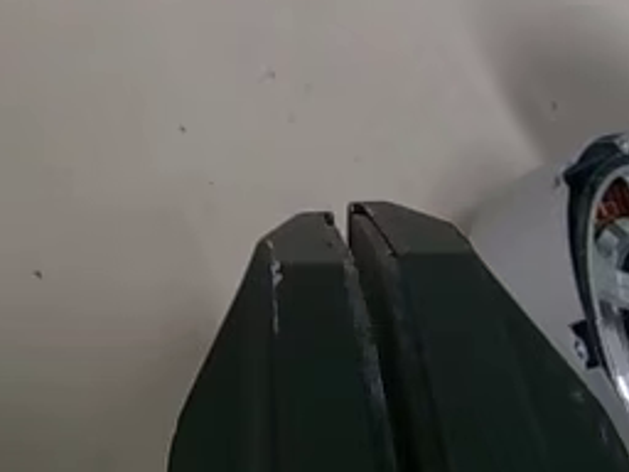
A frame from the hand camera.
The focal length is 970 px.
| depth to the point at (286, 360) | 2.8 in. |
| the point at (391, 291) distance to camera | 3.1 in. |
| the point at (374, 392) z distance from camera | 2.8 in. |
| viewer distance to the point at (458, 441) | 2.6 in. |
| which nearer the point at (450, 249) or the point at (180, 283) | The point at (450, 249). |
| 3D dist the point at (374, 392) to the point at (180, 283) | 3.5 in. |
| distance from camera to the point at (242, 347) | 3.0 in. |
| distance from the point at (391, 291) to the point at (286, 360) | 0.5 in. |
